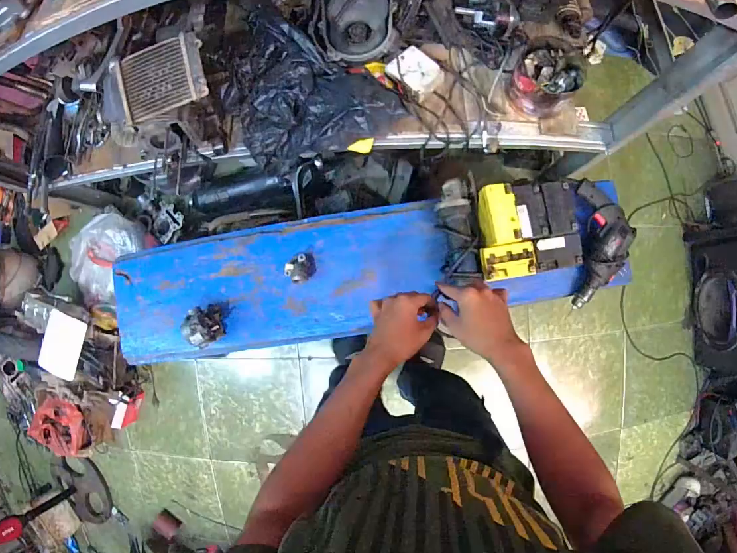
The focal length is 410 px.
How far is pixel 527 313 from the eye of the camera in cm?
130.4

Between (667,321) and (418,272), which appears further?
(667,321)

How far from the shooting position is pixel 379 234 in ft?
2.880

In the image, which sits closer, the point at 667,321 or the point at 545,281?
the point at 545,281

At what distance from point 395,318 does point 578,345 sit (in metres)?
1.081

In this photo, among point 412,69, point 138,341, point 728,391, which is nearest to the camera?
point 412,69

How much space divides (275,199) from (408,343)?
2.969 feet

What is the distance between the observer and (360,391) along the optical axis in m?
0.458

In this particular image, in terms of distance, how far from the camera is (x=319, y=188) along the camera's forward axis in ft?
3.959

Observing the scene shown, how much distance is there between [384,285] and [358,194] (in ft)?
1.352

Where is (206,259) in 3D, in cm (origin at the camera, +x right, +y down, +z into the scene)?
(-37.7, -4.0, 89.9)

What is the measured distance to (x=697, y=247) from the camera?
3.956ft

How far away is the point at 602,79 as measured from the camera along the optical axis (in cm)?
133.5

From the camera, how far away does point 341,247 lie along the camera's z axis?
88.7 cm

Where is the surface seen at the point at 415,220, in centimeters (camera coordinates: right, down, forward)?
(10.0, -12.2, 87.5)

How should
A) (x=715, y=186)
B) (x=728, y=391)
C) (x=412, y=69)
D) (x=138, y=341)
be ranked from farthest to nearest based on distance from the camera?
(x=715, y=186) → (x=728, y=391) → (x=138, y=341) → (x=412, y=69)

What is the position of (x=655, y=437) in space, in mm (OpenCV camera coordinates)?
(1140, 654, 1252)

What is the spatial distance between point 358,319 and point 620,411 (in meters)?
1.134

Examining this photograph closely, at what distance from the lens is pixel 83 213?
1.361m

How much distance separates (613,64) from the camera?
130.7cm

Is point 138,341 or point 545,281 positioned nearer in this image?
point 545,281

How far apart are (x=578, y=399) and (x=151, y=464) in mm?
1682

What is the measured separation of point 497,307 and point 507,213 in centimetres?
31.1
